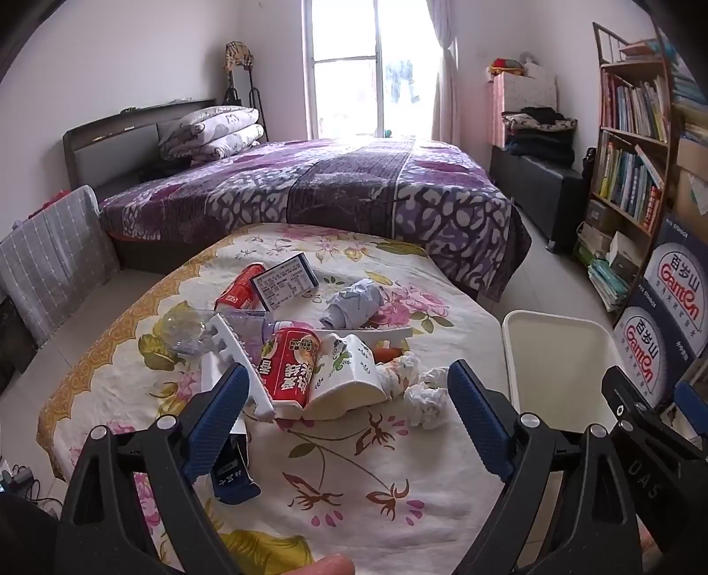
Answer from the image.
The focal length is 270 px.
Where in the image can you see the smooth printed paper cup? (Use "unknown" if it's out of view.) column 349, row 376
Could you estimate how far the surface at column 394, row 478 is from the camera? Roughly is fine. That's 0.19 metres.
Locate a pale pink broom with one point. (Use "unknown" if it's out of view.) unknown
